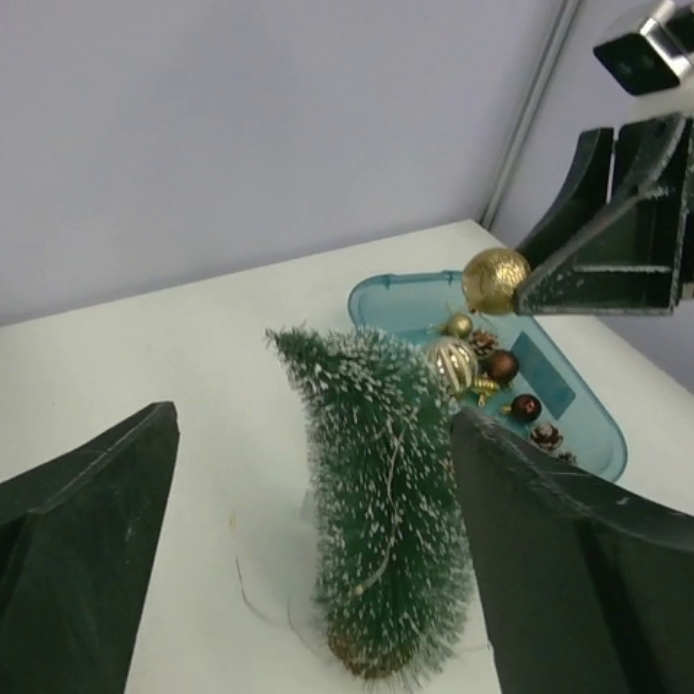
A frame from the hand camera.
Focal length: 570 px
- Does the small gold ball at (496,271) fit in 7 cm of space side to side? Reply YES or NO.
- YES.
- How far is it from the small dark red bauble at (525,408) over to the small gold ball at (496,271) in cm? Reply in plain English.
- Straight-line distance, the small dark red bauble at (525,408) to the small gold ball at (496,271): 46.4 cm.
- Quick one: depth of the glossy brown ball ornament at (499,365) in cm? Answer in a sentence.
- The distance between the camera and the glossy brown ball ornament at (499,365) comes out to 74.8 cm.
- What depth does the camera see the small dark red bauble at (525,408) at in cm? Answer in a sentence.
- The z-distance from the camera to the small dark red bauble at (525,408) is 71.1 cm.
